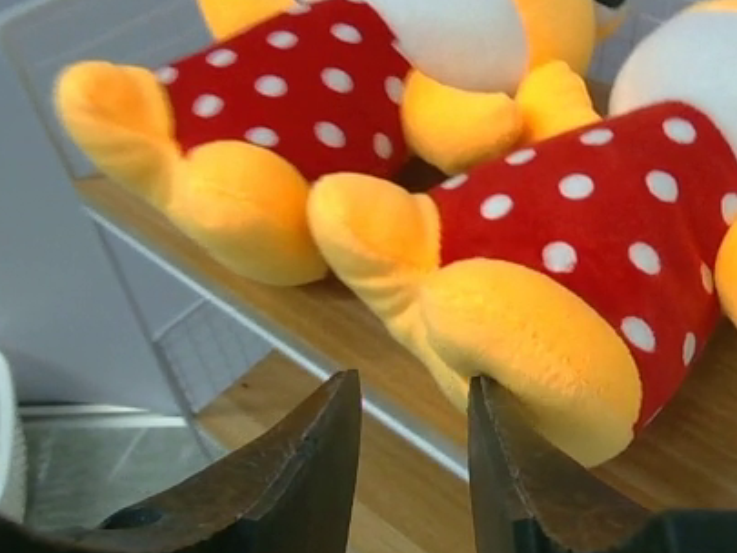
**Find out if point column 706, row 437 is farther than 10 centimeters from the camera
Yes or no?**
Yes

**How far does point column 712, row 290 lie from the point of view of this shot?**
16.7 centimeters

**Check whether the distance from the camera to point column 282, row 251 is below 50 centimeters. Yes or no?**
Yes

**How far back from the lens is point column 625, row 77?**
20.2 centimeters

**Need to know the nearer one: point column 406, row 313 or point column 86, row 170.**
Point column 406, row 313

**Tell me the distance from the viewpoint to point column 717, row 339.**
21.1 centimeters

